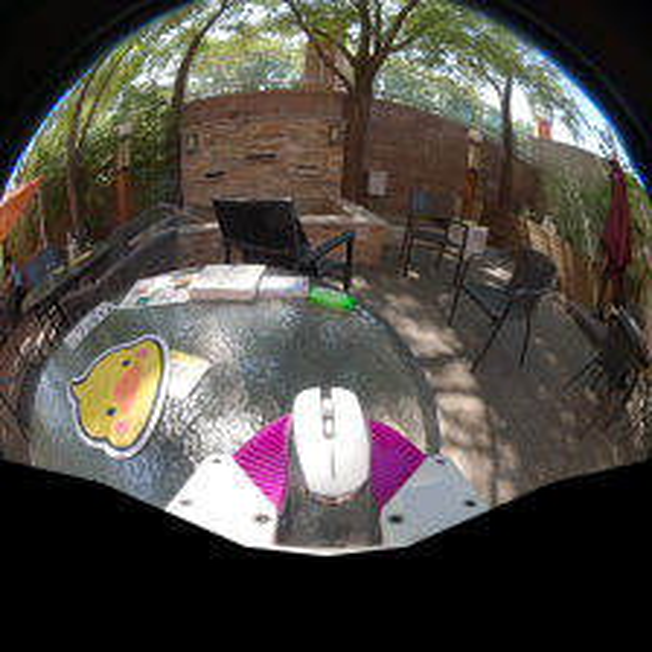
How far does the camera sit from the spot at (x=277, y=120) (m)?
2.91
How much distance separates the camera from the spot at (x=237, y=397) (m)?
0.31
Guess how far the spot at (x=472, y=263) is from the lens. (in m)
3.16
